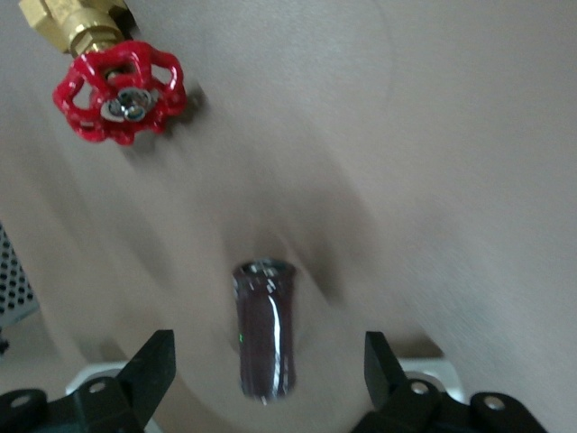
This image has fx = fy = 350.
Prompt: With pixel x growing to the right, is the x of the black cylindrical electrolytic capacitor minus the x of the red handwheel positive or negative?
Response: positive

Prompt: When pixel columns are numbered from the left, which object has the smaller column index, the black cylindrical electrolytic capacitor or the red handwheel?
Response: the red handwheel

